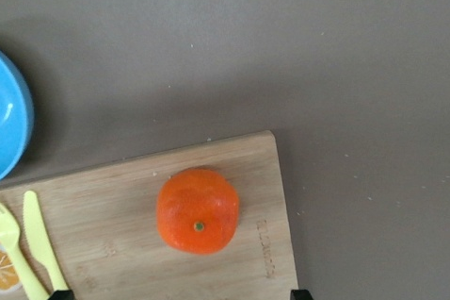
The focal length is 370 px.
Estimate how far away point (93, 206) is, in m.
0.349
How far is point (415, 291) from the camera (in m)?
0.405
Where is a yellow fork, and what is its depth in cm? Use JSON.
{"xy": [10, 245], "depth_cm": 34.9}
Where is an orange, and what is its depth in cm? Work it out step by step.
Position in the image: (199, 211)
Endpoints: (193, 253), (202, 167)
Apparent size = sqrt((202 - 193)^2 + (253 - 167)^2) = 86 px
Actual size: about 7.4 cm
Distance = focal length * actual size / apparent size = 370 * 7.4 / 86 = 31.8 cm
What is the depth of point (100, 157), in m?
0.350
